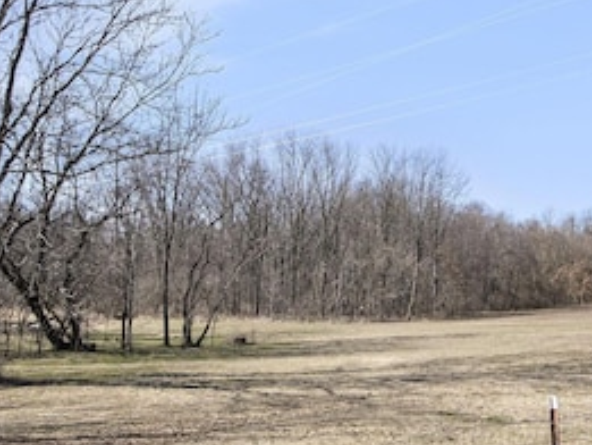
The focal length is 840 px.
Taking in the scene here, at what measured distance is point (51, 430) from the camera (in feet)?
35.3

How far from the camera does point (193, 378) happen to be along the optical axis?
17.7 m

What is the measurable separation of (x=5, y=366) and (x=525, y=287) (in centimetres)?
6056

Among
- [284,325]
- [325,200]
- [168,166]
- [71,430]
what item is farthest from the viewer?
[325,200]

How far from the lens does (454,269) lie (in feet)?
218

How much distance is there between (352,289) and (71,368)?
125 feet

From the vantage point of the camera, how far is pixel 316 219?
6004 centimetres

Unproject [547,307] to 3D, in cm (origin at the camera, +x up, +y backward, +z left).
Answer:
(-774, -7407, -2284)

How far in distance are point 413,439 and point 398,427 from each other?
837mm

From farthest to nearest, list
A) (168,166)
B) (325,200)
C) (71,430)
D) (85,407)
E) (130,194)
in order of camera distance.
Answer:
(325,200) > (168,166) > (130,194) > (85,407) > (71,430)

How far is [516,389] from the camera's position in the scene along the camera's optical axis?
13649mm

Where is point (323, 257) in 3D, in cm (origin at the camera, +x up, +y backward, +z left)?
(-251, -5909, -200)

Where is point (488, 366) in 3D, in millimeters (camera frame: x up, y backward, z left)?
(-3164, -18000, -4234)

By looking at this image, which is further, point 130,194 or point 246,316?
point 246,316

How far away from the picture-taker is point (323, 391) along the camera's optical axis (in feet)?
47.5

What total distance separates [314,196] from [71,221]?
3959cm

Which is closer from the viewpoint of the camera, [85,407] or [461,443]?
[461,443]

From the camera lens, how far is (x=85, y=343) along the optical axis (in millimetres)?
28747

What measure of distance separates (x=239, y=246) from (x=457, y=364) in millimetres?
30170

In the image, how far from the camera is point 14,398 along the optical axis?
46.5 feet

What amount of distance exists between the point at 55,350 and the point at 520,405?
63.5 ft

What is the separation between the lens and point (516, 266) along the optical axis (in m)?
74.5

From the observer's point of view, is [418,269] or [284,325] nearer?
[284,325]
